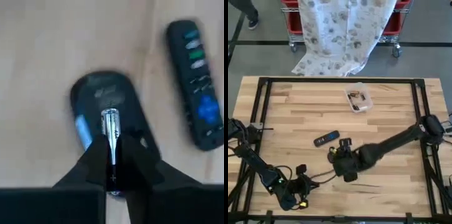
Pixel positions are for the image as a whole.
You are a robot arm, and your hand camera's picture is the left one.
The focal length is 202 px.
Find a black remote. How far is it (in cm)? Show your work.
Pixel: (196, 118)
Opposite edges: (179, 20), (212, 149)
Size in pixels = sqrt((212 - 179)**2 + (149 - 20)**2) = 133 px
Actual size ~ 14.0 cm
Depth = focal length * actual size / size in pixels = 202 * 14.0 / 133 = 21.3 cm
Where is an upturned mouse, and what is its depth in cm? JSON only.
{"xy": [109, 90], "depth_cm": 17.6}
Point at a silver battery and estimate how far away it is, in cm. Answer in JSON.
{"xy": [111, 133], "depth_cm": 9.8}
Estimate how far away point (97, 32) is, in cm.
19.4
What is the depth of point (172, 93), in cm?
22.0
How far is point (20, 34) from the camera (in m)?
0.17
